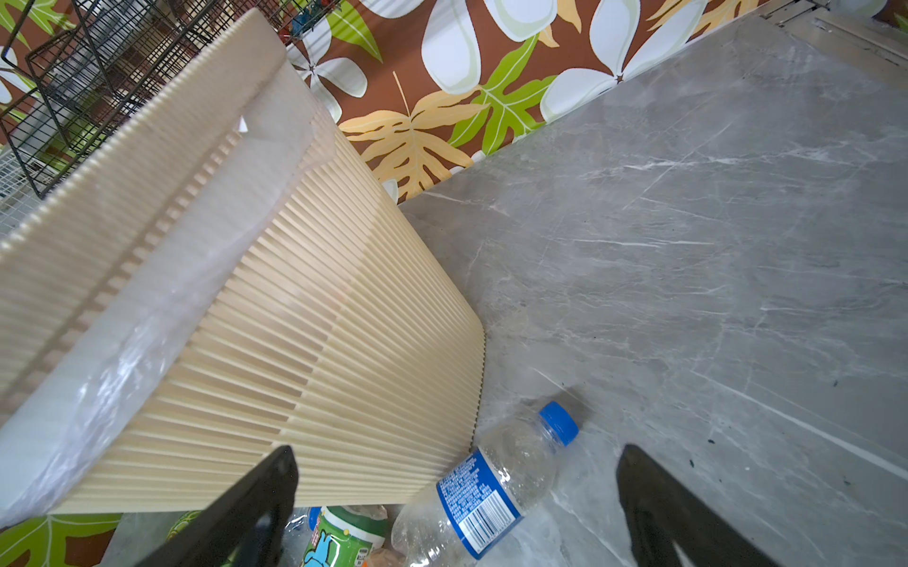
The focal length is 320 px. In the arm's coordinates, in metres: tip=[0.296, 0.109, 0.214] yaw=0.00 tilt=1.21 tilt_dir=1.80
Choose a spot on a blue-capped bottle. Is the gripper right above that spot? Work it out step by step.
Blue-capped bottle: pixel (465, 511)
Where the gripper would land: (597, 516)
Error right in the picture ≈ -0.074 m
Error up in the picture ≈ 0.003 m
Picture right, in the arm's axes = (cos(yaw), sin(yaw)) = (cos(0.00), sin(0.00)) = (1.000, 0.000)
Picture up, in the arm's axes = (-sin(yaw), cos(yaw)) = (0.000, 1.000)
Move = error right * picture right + error up * picture up = -0.074 * (1.000, 0.000) + 0.003 * (0.000, 1.000) = (-0.074, 0.003) m
Target = tip + move = (0.296, 0.109) + (-0.074, 0.003) = (0.222, 0.112) m
Distance to move = sqrt((-0.074)^2 + 0.003^2) = 0.074 m
Lined up (within 0.02 m)? 0.074 >= 0.02, so no
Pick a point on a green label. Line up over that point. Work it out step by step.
Green label: pixel (342, 546)
Where the gripper would land: (597, 516)
Error right in the picture ≈ -0.192 m
Error up in the picture ≈ -0.014 m
Picture right, in the arm's axes = (cos(yaw), sin(yaw)) = (cos(0.00), sin(0.00)) = (1.000, 0.000)
Picture up, in the arm's axes = (-sin(yaw), cos(yaw)) = (0.000, 1.000)
Move = error right * picture right + error up * picture up = -0.192 * (1.000, 0.000) + (-0.014) * (0.000, 1.000) = (-0.192, -0.014) m
Target = tip + move = (0.296, 0.109) + (-0.192, -0.014) = (0.104, 0.095) m
Distance to move = sqrt((-0.192)^2 + (-0.014)^2) = 0.193 m
Lined up to begin with (within 0.02 m)? 0.193 >= 0.02, so no
